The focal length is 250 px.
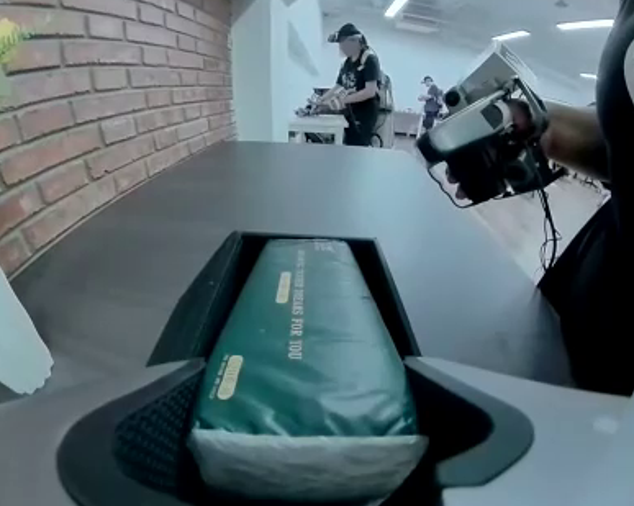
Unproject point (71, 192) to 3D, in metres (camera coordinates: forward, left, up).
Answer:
(0.321, 0.444, 0.109)

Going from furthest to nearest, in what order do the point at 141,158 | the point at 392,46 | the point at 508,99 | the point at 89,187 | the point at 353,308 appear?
the point at 392,46, the point at 141,158, the point at 89,187, the point at 508,99, the point at 353,308

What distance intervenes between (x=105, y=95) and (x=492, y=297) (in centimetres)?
75.5

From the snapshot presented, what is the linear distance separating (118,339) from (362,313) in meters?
0.237

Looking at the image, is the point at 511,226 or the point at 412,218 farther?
the point at 511,226

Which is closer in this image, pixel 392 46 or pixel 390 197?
pixel 390 197

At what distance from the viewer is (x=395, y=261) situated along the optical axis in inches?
12.92

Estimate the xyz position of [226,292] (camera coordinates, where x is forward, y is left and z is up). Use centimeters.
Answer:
(15.2, 5.8, -2.6)

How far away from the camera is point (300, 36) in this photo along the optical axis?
1.707m

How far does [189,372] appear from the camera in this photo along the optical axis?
0.237 feet

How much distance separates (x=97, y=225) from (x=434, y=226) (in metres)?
0.611

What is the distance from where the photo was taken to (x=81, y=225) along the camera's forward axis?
34.8 centimetres

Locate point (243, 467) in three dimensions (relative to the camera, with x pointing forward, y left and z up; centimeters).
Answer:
(5.3, 1.9, -5.8)

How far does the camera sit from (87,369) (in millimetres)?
159

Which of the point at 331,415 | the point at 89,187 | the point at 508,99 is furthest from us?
the point at 89,187

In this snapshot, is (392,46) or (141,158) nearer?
(141,158)

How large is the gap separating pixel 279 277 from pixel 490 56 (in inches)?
11.12

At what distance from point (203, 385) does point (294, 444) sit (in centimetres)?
3.5

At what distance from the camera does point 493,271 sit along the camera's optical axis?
32.2cm

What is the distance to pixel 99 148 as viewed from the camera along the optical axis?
1.206 feet

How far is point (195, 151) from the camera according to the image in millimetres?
765

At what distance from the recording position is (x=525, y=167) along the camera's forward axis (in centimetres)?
20.4

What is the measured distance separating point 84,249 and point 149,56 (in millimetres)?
519
